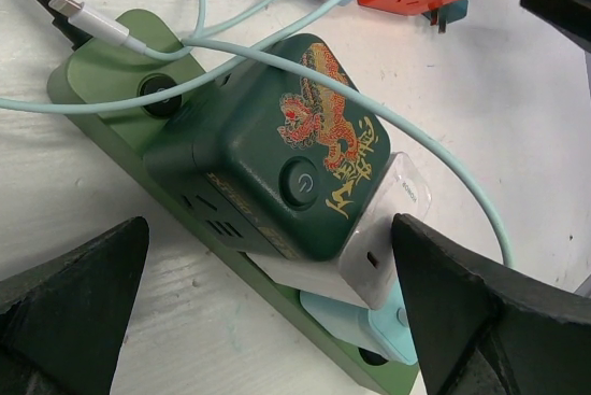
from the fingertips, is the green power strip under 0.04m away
No
